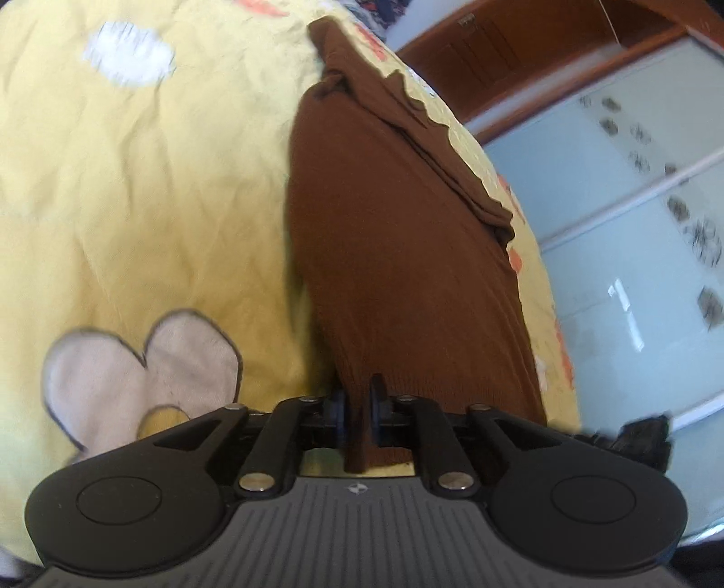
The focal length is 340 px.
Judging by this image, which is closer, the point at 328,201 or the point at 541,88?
the point at 328,201

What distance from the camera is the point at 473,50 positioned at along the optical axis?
1971 mm

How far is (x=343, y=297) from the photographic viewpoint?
0.171 m

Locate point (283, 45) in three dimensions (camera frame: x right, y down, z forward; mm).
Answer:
(-70, -246, 250)

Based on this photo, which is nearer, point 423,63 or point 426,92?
point 426,92

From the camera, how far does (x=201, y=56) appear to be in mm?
162

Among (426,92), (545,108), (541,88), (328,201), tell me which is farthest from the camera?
(541,88)

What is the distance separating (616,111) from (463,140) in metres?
1.136

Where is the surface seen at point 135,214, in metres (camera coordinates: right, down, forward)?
(-0.083, -0.033, 0.105)

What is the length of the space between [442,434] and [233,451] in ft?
0.171

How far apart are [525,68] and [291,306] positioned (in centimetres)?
304.6

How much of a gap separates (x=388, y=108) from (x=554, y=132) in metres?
1.443

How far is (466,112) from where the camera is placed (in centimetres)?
248.7

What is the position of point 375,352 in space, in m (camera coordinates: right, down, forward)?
(0.010, 0.026, 0.171)

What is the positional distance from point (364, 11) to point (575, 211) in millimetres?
1652

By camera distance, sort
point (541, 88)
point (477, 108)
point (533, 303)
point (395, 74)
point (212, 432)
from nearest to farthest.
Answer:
point (212, 432) → point (395, 74) → point (533, 303) → point (541, 88) → point (477, 108)

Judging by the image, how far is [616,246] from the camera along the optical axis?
0.909m

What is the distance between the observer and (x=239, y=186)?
0.151 metres

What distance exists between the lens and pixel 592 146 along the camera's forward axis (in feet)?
3.575

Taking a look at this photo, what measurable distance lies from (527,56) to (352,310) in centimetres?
299.7

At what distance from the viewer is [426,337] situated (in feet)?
0.701

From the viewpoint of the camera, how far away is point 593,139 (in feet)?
3.596
